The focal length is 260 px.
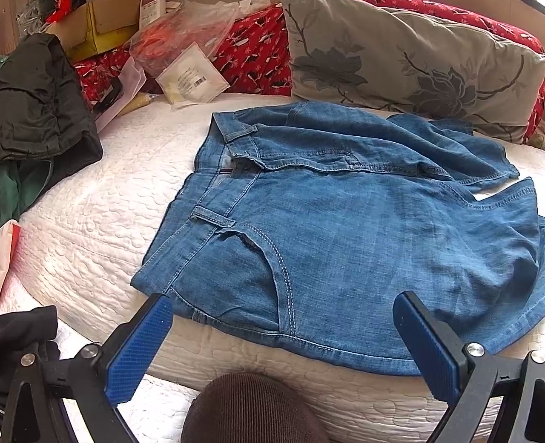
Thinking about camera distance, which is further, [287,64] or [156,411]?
[287,64]

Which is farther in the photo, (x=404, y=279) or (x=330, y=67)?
(x=330, y=67)

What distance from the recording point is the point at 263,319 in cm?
22.3

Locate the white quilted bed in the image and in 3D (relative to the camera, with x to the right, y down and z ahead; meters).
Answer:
(95, 211), at (-0.268, -0.015, 0.327)

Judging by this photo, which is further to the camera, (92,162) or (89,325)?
(92,162)

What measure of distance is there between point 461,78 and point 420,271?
447 millimetres

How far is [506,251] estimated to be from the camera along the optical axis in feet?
0.650

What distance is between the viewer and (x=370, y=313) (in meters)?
0.205

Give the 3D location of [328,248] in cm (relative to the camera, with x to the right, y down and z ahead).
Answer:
(5.5, 2.7, 25.3)

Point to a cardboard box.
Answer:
(95, 27)

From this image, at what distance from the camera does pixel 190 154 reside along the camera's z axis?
396mm

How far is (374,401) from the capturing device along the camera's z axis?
0.194 meters

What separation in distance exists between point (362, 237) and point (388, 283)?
0.058 m

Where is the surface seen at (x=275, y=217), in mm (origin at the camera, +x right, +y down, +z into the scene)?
(3, -5, 283)

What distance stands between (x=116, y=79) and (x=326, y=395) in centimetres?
90.9

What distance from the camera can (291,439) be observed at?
0.525ft

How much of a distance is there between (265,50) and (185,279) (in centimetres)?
58.1

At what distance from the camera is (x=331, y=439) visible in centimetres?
20.9

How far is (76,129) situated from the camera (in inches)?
15.00
